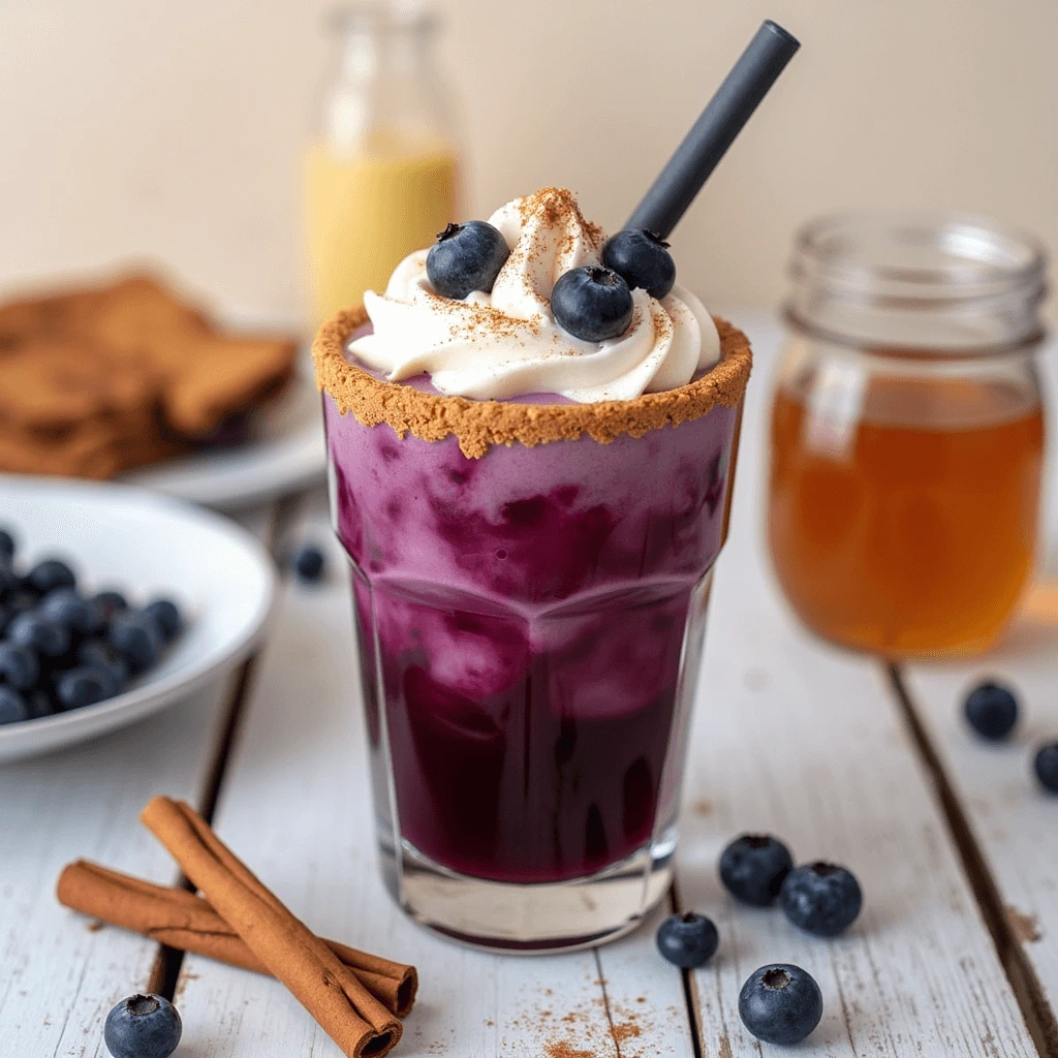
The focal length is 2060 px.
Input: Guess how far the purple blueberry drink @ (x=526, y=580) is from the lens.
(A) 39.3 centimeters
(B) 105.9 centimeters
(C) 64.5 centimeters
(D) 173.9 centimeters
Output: (A) 39.3 centimeters
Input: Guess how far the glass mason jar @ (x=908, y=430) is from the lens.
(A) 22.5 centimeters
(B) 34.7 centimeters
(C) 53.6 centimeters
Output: (C) 53.6 centimeters
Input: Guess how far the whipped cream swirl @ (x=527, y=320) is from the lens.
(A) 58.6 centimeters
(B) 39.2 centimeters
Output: (B) 39.2 centimeters
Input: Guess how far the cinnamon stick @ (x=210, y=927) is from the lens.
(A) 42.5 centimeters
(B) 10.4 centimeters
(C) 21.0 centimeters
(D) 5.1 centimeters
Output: (A) 42.5 centimeters
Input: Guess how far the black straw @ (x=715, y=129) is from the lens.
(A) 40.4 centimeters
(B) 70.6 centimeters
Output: (A) 40.4 centimeters
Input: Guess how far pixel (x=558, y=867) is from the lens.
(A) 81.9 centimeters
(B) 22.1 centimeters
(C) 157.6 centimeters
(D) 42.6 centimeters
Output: (D) 42.6 centimeters
